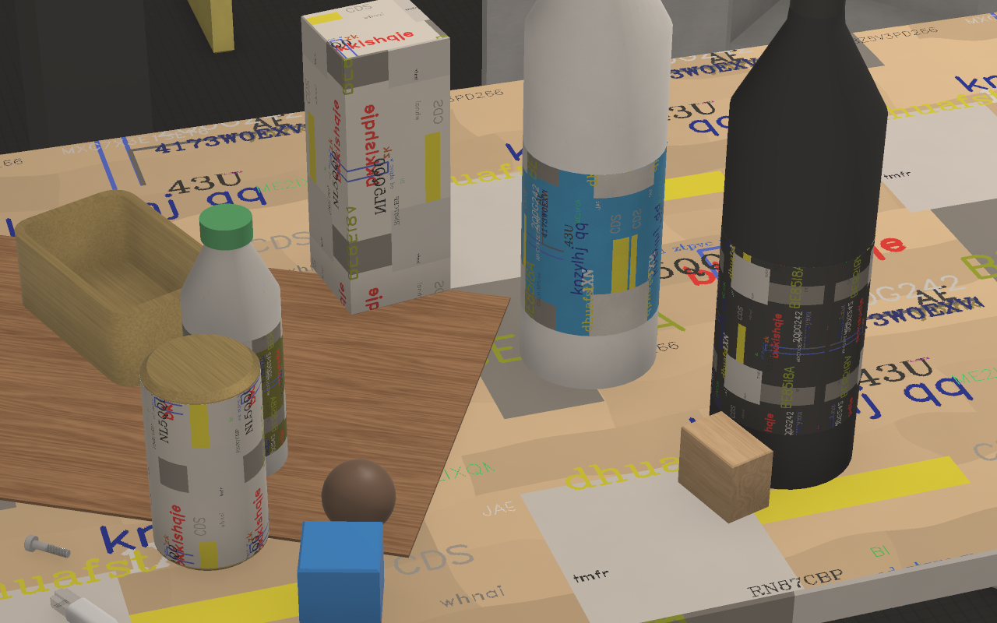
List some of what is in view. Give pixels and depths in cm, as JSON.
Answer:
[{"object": "can", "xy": [205, 451], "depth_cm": 135.1}, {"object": "bolt", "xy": [36, 544], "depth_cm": 141.3}]

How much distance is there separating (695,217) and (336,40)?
0.324 m

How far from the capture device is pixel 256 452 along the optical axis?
1375 mm

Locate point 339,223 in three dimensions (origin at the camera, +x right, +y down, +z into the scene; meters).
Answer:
(-0.103, -0.057, 1.603)

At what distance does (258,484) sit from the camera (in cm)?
138.8

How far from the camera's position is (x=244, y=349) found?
4.499 feet

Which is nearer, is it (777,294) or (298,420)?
(777,294)

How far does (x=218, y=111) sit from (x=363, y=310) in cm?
223.5

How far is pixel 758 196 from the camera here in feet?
4.516

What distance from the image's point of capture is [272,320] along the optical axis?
1.426 m

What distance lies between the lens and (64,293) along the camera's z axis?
1572mm

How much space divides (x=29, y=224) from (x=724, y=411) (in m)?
0.477

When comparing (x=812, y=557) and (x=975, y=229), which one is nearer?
(x=812, y=557)

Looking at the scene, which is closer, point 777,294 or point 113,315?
point 777,294

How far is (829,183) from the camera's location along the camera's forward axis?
4.464ft

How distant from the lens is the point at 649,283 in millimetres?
1539

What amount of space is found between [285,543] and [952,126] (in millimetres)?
686

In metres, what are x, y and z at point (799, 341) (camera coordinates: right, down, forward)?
(0.172, 0.017, 1.416)
